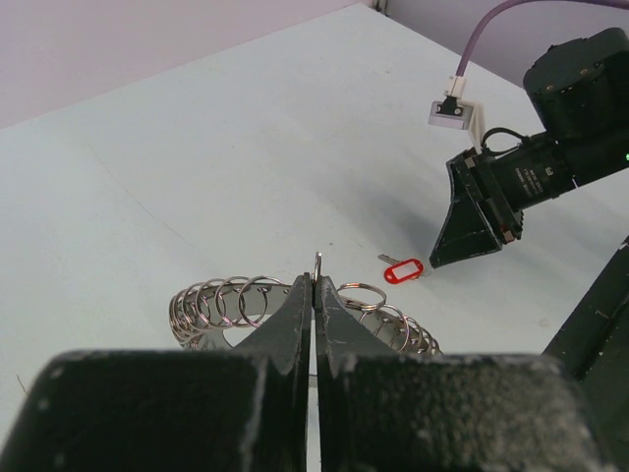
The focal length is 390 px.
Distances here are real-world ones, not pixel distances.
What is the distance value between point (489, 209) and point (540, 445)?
1.220 ft

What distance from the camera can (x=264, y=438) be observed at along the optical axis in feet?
0.135

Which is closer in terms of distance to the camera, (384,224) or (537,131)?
(384,224)

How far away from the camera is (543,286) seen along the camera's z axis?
46.1 cm

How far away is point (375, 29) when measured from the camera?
2.631ft

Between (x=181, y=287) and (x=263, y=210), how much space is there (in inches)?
5.54

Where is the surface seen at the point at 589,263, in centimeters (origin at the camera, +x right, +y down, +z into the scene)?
(34.8, 3.1, 48.8)

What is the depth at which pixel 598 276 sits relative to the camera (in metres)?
0.478

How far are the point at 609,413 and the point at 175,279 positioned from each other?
1.515 feet

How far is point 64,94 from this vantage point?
56.8cm

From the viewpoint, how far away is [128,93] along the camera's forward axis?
60.7cm

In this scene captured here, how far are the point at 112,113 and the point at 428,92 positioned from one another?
20.60 inches

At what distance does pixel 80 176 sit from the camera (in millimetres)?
500

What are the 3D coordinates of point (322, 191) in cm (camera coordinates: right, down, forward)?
(0.7, -6.5, 52.0)

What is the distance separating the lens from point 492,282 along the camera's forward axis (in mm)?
456

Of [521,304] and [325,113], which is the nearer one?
[521,304]

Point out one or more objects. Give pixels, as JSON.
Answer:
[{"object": "keyring", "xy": [236, 300]}]

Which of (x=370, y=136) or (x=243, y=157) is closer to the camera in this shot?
(x=243, y=157)
